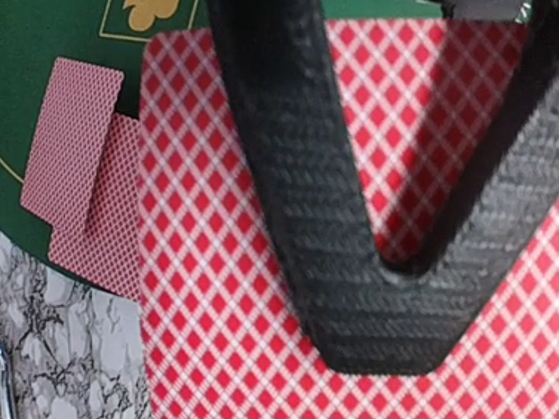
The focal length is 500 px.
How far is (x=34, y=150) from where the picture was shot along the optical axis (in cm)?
26.8

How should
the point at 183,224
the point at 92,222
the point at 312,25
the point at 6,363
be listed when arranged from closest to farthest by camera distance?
1. the point at 312,25
2. the point at 183,224
3. the point at 92,222
4. the point at 6,363

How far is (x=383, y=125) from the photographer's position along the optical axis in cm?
5.8

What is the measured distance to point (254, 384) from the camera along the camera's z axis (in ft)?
0.212

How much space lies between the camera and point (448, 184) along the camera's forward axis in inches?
2.28

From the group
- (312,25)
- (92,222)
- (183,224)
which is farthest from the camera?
(92,222)

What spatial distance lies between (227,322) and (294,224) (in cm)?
1.9

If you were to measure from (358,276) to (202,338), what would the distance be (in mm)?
24

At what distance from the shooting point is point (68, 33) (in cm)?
26.1

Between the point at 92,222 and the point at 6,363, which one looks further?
the point at 6,363

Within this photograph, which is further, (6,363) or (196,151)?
(6,363)

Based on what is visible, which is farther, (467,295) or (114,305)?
(114,305)

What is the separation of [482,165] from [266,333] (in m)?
0.034

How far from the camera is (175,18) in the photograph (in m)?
0.246

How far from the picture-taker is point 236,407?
65 millimetres

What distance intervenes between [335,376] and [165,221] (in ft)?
0.098

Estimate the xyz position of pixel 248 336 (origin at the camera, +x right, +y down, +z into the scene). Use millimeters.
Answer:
(-4, 17, 64)

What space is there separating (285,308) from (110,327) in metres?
0.233

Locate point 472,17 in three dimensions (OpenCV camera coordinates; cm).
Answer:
(3.7, -3.8, 8.8)

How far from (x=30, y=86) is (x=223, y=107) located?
25.8cm

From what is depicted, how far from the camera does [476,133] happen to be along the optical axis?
0.057 meters

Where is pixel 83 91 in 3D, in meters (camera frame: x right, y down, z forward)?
(-0.106, -0.061, 0.249)

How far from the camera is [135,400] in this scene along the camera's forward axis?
0.268 metres
